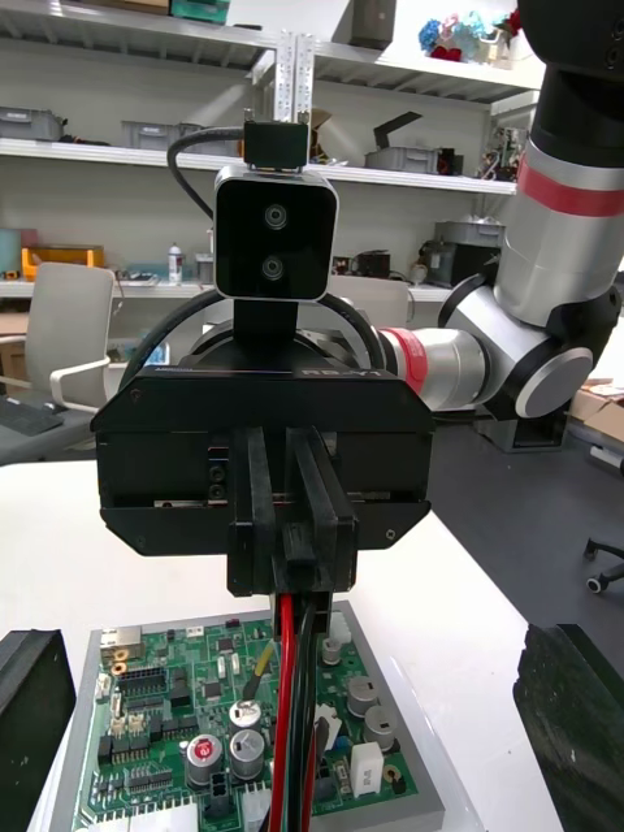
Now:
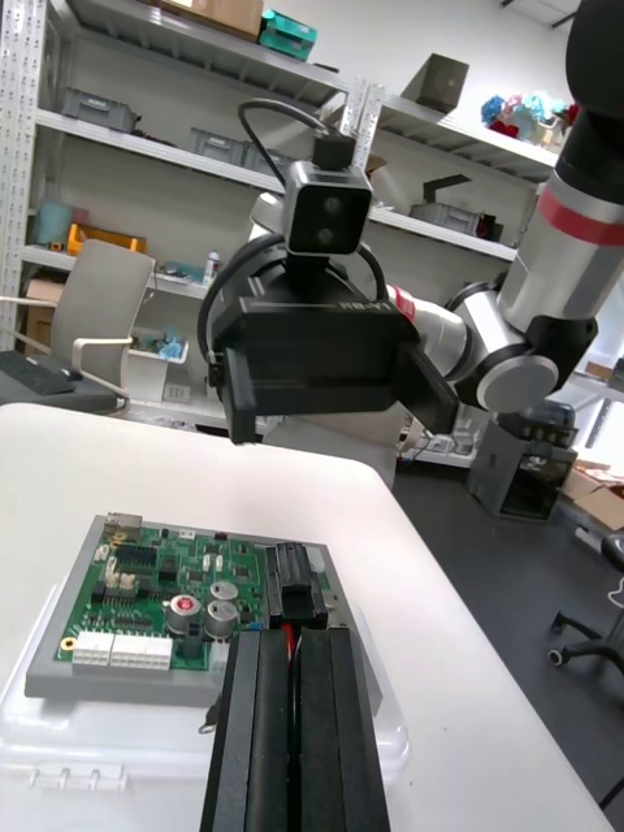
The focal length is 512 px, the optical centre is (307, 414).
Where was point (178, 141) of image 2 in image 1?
[111, 138]
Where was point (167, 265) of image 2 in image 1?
[129, 270]
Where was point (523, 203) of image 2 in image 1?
[479, 127]
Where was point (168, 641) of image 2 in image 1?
[192, 808]
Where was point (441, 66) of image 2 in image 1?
[367, 2]
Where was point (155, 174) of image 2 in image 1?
[95, 178]
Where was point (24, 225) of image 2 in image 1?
out of view
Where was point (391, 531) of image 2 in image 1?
hidden
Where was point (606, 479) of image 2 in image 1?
[611, 393]
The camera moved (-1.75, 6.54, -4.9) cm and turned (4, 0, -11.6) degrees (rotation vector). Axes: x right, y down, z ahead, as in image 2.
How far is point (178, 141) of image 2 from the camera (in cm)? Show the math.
Same point in image 1: (111, 138)
Lens distortion: small
Without the rotation = (111, 138) rotated by (-4, 0, 11.6) degrees = (172, 150)
Shift in y = 150 - 141 = 9 px, too small to triangulate
Depth ≈ 241.9 cm
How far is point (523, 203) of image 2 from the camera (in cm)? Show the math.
Same point in image 1: (479, 127)
Lens distortion: small
Without the rotation = (479, 127) rotated by (-4, 0, 11.6) degrees = (522, 211)
Shift in y = 211 - 203 = 8 px, too small to triangulate
Depth ≈ 290.9 cm
